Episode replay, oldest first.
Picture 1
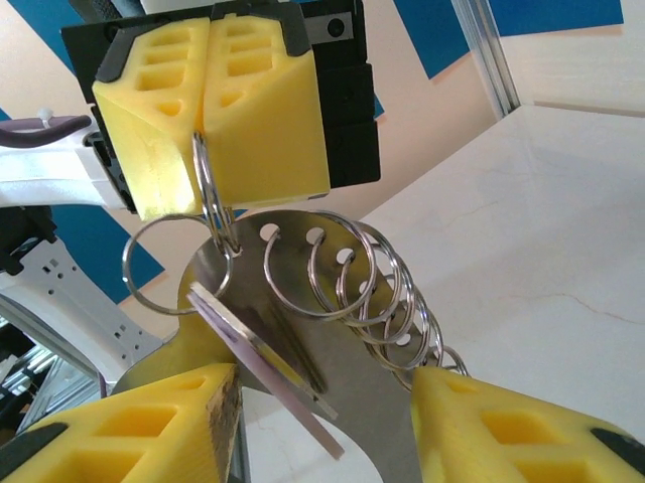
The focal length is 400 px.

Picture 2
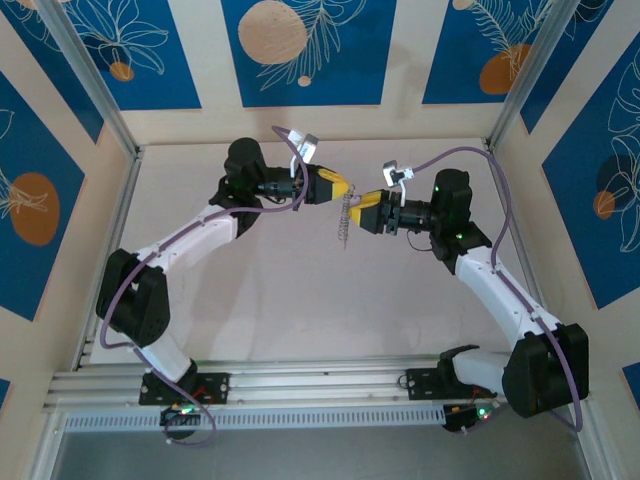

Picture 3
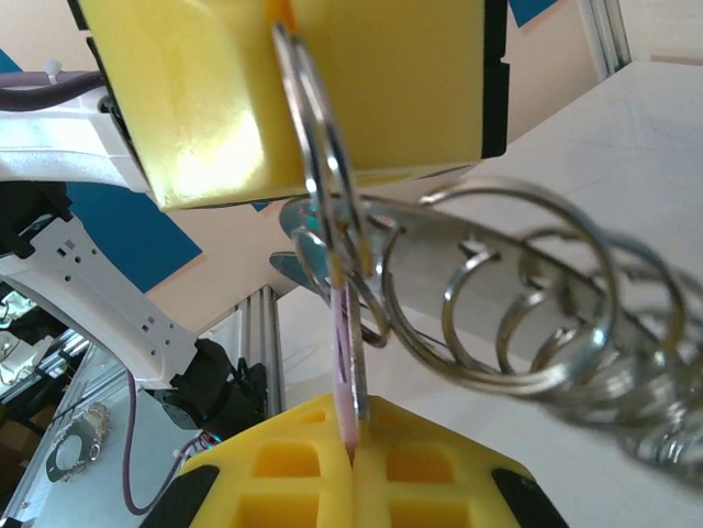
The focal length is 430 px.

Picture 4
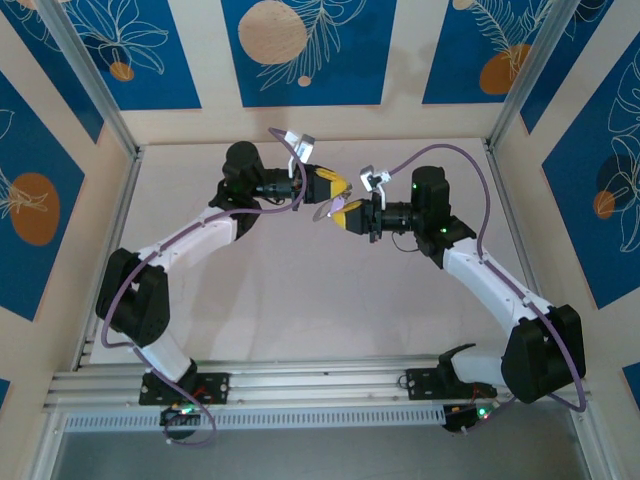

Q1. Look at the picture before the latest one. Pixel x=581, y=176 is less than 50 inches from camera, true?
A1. yes

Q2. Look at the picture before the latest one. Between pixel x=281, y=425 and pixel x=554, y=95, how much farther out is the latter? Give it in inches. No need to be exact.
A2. 27 inches

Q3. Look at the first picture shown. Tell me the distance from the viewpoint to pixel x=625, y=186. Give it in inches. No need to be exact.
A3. 19 inches

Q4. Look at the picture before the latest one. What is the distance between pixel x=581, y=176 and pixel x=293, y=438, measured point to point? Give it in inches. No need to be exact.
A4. 23 inches

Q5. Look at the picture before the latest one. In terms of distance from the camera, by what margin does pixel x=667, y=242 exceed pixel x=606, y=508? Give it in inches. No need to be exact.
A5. 5 inches

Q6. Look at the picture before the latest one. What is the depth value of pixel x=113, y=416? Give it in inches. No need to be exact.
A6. 31 inches

